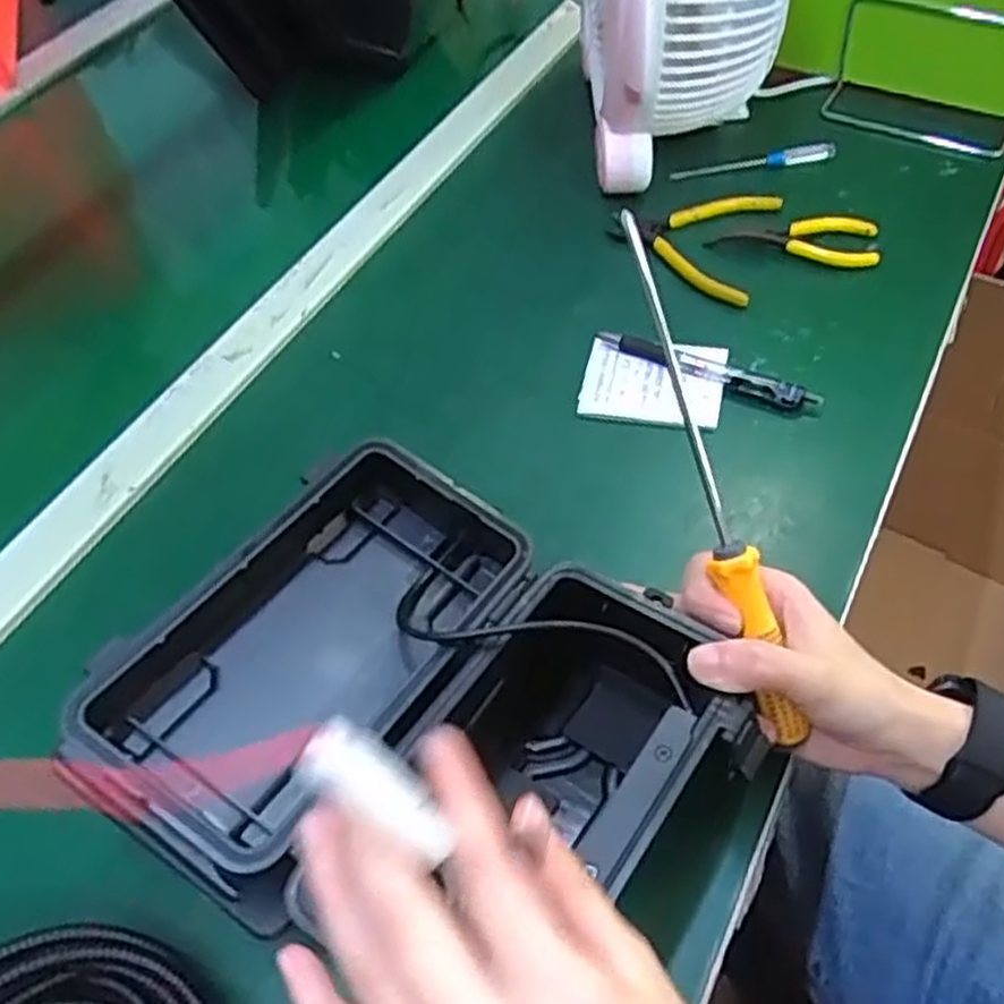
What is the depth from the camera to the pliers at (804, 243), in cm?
64.2
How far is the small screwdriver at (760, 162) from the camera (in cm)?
70.1
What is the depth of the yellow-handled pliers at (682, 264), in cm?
64.4
